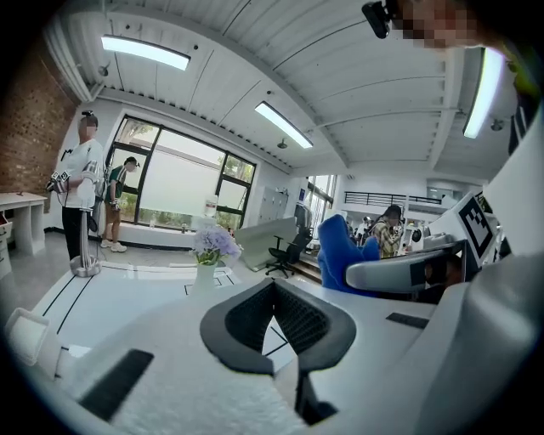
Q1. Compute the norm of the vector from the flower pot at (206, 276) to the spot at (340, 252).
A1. 37 cm

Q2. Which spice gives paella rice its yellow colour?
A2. Saffron

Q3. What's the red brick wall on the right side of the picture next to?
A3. The brick wall is on the left, not the right.

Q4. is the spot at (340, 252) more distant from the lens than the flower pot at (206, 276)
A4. no

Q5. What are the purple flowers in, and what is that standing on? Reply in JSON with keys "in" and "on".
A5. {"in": "white vase", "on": "white table"}

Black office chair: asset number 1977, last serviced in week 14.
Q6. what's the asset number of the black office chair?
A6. The black office chair's asset number is 1977.

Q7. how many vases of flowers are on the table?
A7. There is one vase of flowers on the table.

